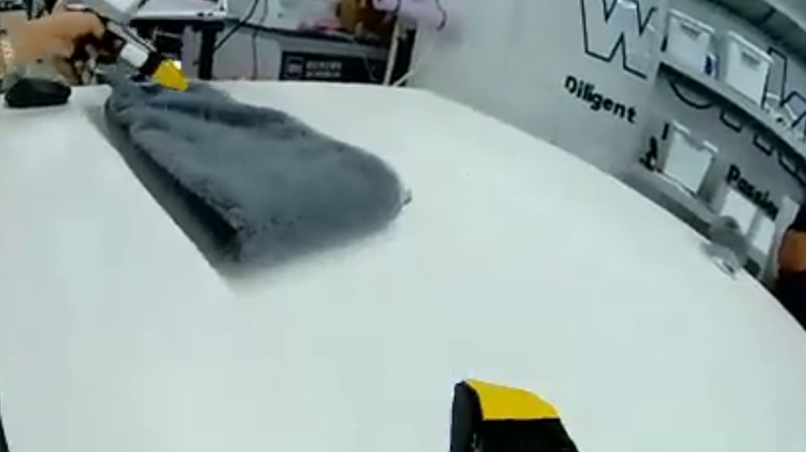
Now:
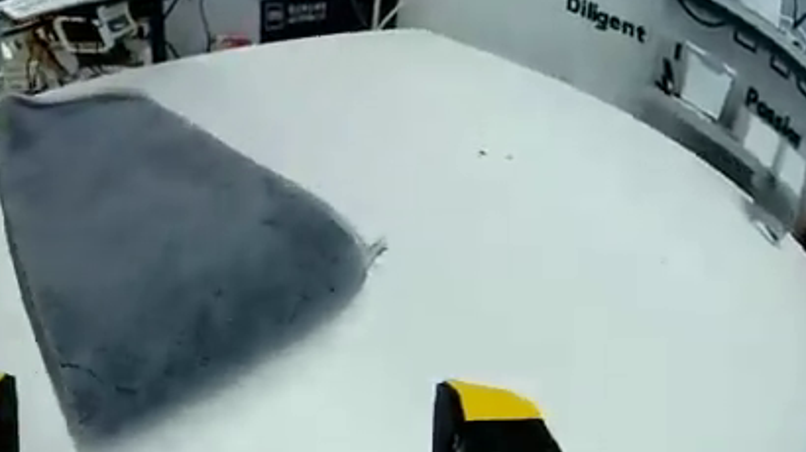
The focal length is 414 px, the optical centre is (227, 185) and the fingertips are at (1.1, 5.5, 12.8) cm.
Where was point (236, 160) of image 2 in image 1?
[309, 130]
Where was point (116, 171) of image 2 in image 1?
[221, 124]
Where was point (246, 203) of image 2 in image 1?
[322, 152]
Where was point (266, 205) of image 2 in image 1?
[336, 154]
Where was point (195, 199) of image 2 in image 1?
[286, 147]
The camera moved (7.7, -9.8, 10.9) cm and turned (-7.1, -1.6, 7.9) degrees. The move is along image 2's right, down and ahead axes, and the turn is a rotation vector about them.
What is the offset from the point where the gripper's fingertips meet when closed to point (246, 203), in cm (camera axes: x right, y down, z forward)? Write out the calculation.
Match in image 1: (322, 152)
Lens distortion: small
Corrected for the turn = (322, 152) rotated by (7.1, 1.6, -7.9) degrees = (327, 85)
Parallax in y = 85 - 203 = -118 px
Pixels from centre = 85 - 185 = -100 px
Depth = (focal length × move down - pixels from centre × move ahead) / parallax = (414 × (-9.8) - (-100) × 10.9) / (-118) = (-4057.2 - (-1090)) / (-118) = -2967.2 / (-118) = 25.1 cm
Right of the camera = (x - centre x) × depth / focal length = (246 - 227) × 25.1 / 414 = 1.2 cm
Down from the camera = (y - centre y) × depth / focal length = (203 - 185) × 25.1 / 414 = 1.1 cm
From the fingertips = (right, down, depth) - fingertips = (1.2, 1.1, 25.1) - (1.1, 5.5, 12.8) = (0.1, -4.4, 12.3) cm
Between the fingers? no
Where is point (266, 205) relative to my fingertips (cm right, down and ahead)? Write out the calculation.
Match in image 1: (336, 154)
Lens distortion: small
Corrected for the turn = (336, 154) rotated by (7.1, 1.6, -7.9) degrees = (342, 85)
Parallax in y = 85 - 205 = -120 px
Pixels from centre = 85 - 185 = -100 px
Depth = (focal length × move down - pixels from centre × move ahead) / parallax = (414 × (-9.8) - (-100) × 10.9) / (-120) = (-4057.2 - (-1090)) / (-120) = -2967.2 / (-120) = 24.7 cm
Right of the camera = (x - centre x) × depth / focal length = (266 - 227) × 24.7 / 414 = 2.3 cm
Down from the camera = (y - centre y) × depth / focal length = (205 - 185) × 24.7 / 414 = 1.2 cm
From the fingertips = (right, down, depth) - fingertips = (2.3, 1.2, 24.7) - (1.1, 5.5, 12.8) = (1.2, -4.3, 11.9) cm
Between the fingers? no
